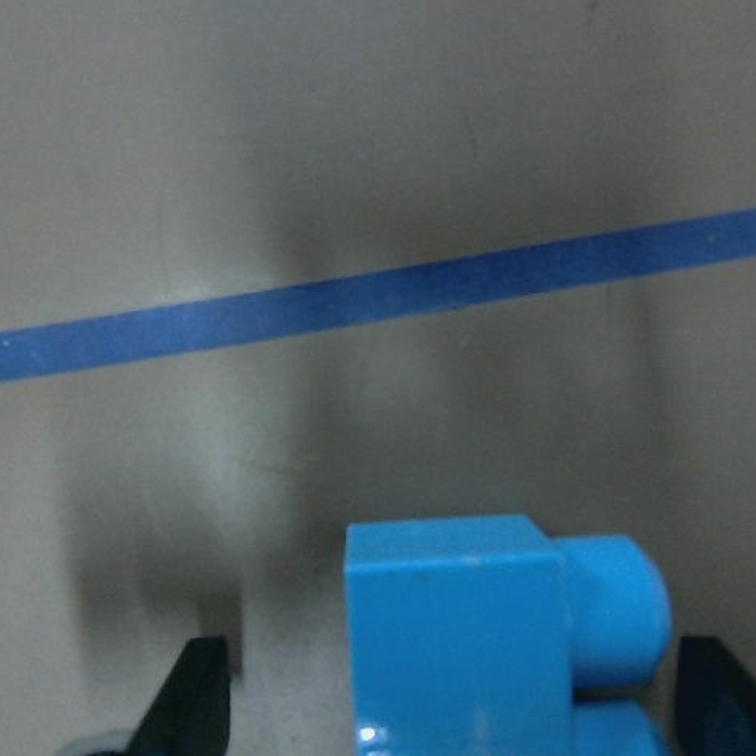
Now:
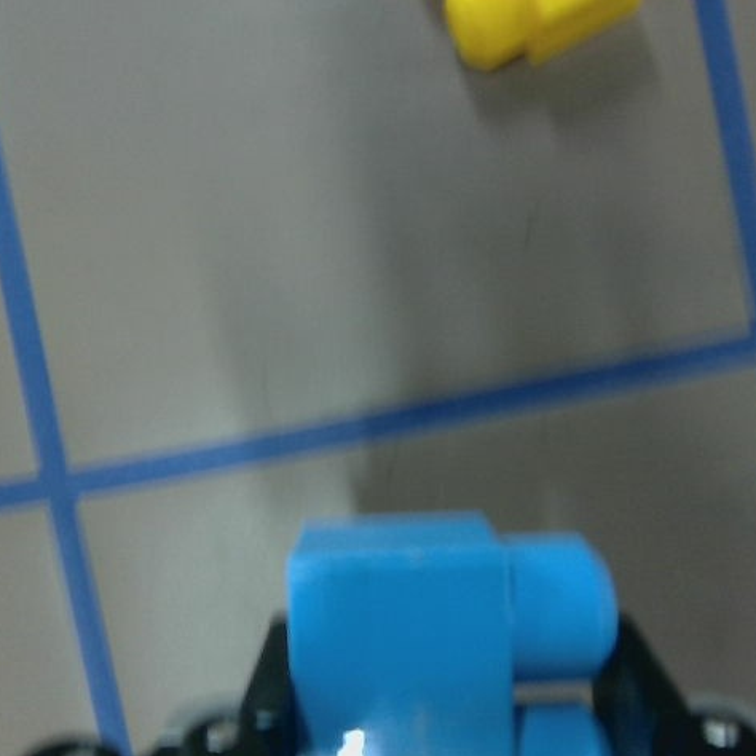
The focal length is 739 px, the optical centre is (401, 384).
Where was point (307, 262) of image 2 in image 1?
out of view
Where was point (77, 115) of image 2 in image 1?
out of view
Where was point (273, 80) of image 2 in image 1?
out of view
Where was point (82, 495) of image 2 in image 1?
out of view
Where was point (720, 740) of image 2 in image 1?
on the gripper
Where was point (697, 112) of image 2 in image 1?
out of view
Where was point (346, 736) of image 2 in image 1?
moved
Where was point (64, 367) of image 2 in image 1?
out of view
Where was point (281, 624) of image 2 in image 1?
on the gripper
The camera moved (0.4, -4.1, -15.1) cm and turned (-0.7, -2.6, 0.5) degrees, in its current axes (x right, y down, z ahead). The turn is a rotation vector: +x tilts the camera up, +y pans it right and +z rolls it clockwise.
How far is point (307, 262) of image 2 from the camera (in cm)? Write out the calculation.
Same point in image 1: out of view, so can't triangulate
Estimated depth ~ 29.7 cm
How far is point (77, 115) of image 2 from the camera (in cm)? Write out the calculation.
Same point in image 1: out of view, so can't triangulate
Estimated depth ~ 29.4 cm
